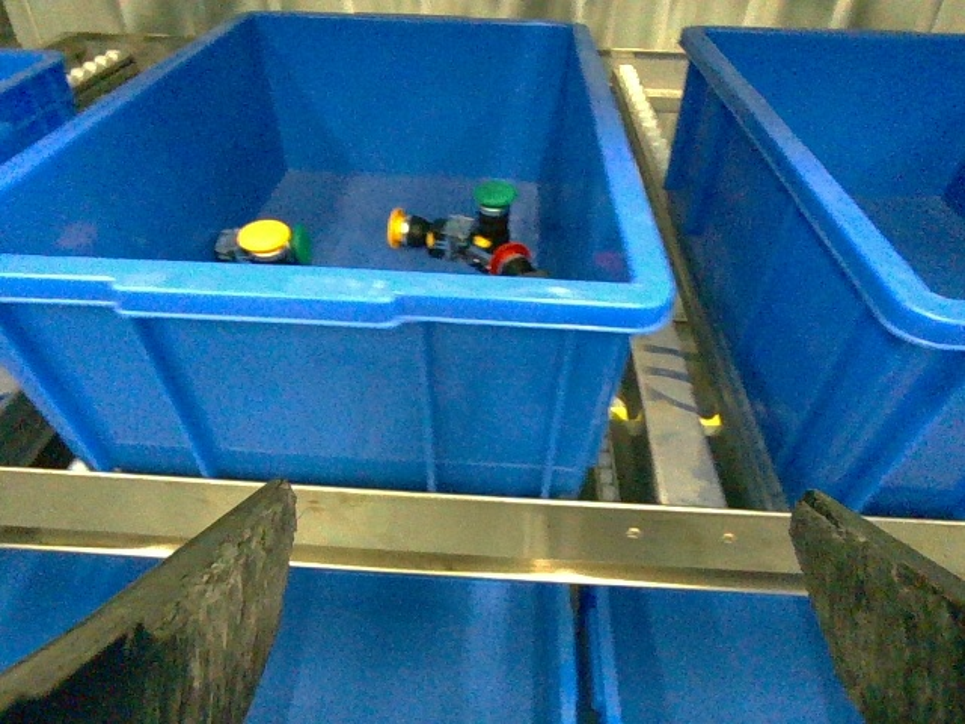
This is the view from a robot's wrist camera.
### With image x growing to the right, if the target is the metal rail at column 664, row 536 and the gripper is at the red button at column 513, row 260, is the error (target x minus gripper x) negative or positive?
positive

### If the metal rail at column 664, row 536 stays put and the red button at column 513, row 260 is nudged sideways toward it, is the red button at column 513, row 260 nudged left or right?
right

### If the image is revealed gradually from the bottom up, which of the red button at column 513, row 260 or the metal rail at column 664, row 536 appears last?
the red button

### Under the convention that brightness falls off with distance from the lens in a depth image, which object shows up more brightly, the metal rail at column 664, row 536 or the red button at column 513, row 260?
the metal rail

